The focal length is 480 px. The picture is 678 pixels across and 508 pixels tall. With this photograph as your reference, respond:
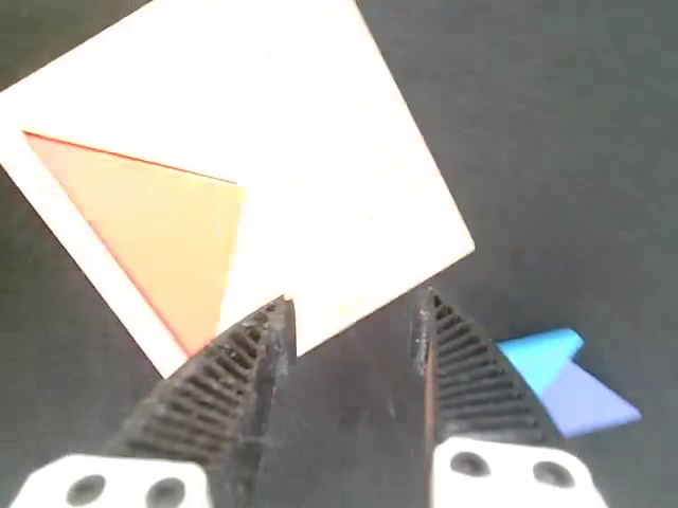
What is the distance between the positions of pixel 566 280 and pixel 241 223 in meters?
0.136

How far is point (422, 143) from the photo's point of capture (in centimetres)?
18.4

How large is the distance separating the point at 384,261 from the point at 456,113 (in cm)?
6.3

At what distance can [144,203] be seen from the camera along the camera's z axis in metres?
0.169

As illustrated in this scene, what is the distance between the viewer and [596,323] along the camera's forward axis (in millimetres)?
208

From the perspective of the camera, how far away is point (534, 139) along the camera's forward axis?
0.625 feet

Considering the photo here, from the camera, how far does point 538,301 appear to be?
202 millimetres

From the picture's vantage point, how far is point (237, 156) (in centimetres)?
17.2

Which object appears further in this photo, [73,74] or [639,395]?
[639,395]

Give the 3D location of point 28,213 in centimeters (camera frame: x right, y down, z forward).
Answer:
(-11.1, -1.4, 16.4)

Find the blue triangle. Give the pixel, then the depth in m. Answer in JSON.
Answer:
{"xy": [535, 355], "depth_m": 0.197}

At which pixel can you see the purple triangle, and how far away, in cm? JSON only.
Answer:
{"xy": [593, 404], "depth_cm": 20.8}

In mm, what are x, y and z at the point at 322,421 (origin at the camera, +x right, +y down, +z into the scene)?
(-11, 69, 197)

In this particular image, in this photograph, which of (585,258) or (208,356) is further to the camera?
(585,258)

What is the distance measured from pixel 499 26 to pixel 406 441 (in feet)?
0.561

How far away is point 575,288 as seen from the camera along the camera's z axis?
0.204 metres

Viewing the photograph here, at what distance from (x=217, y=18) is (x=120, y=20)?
1.25 inches

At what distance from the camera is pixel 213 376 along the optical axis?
0.322 feet

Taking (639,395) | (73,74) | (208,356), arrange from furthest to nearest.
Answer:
(639,395) → (73,74) → (208,356)
